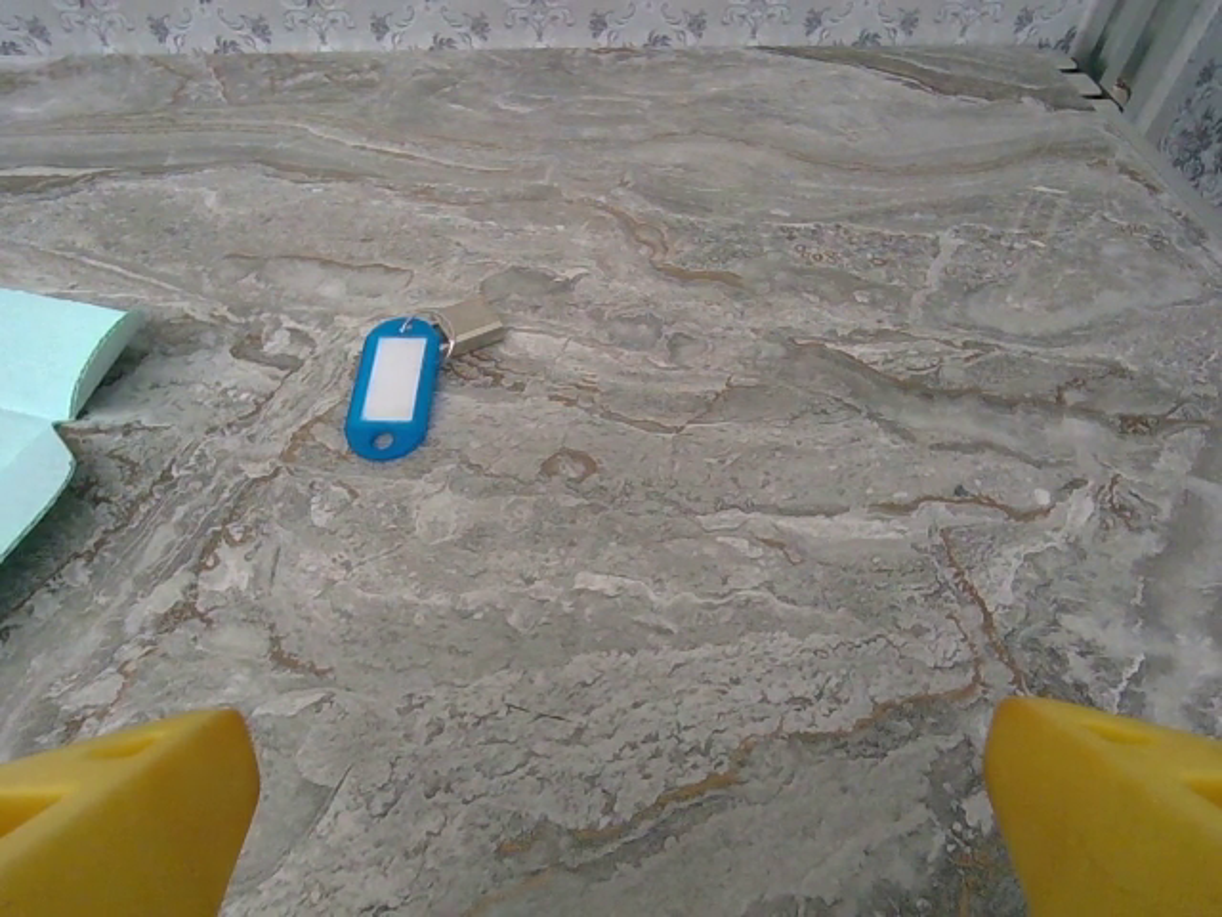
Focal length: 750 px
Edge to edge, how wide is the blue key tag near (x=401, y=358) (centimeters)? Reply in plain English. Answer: The true width of the blue key tag near (x=401, y=358) is 2.3 centimeters.
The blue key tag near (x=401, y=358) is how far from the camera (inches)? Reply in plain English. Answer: In this image, the depth of the blue key tag near (x=401, y=358) is roughly 8.5 inches.
